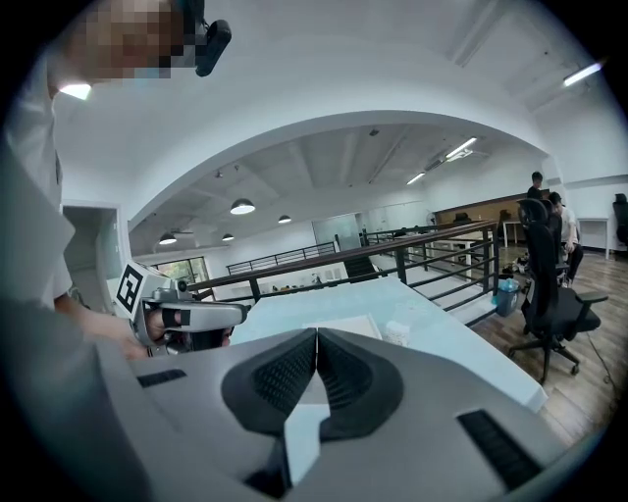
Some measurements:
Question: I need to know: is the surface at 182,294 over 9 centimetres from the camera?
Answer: Yes

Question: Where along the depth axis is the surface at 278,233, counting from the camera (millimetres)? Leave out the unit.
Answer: 6106

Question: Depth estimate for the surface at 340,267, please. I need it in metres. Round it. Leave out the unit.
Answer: 5.73

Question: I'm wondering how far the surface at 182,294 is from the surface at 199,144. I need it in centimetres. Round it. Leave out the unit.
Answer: 182

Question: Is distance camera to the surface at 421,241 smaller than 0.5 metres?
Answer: No

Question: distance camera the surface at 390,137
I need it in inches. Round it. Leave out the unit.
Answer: 124

